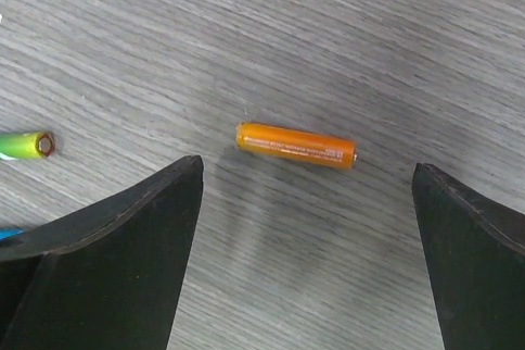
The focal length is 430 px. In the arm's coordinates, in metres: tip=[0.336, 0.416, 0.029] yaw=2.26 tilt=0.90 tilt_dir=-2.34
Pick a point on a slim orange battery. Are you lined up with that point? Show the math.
Slim orange battery: at (323, 150)
Going straight down, the gripper lands at: (309, 169)
Gap right in the picture: about 0.006 m
Gap up in the picture: about 0.008 m
Picture right, in the arm's axes = (cos(yaw), sin(yaw)) = (cos(2.26), sin(2.26)) = (-0.636, 0.772)
Picture up, in the arm's axes = (-sin(yaw), cos(yaw)) = (-0.772, -0.636)
Move = gap right * picture right + gap up * picture up = 0.006 * (-0.636, 0.772) + 0.008 * (-0.772, -0.636) = (-0.010, 0.000) m
Target = tip + move = (0.336, 0.416) + (-0.010, 0.000) = (0.326, 0.416) m
Distance to move = sqrt((-0.010)^2 + 0.000^2) = 0.010 m
Lined up (within 0.02 m)? 0.010 < 0.02, so yes
